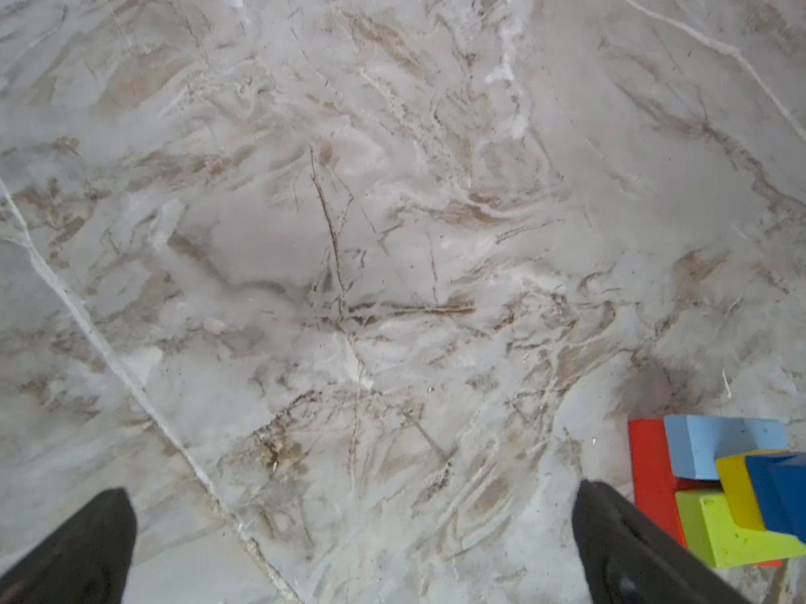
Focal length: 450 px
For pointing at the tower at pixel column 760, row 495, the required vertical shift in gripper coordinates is down.
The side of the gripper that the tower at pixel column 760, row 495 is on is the right.
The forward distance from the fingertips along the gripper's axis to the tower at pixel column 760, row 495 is 75 mm.
